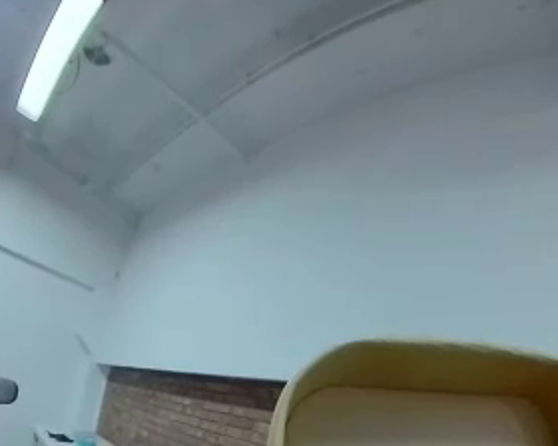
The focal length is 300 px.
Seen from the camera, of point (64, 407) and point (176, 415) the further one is point (64, 407).
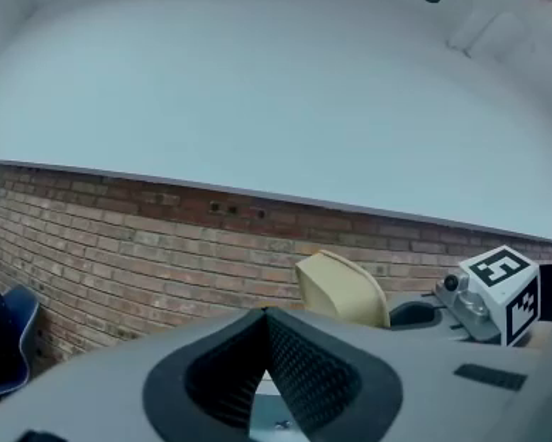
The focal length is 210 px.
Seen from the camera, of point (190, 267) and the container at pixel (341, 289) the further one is point (190, 267).
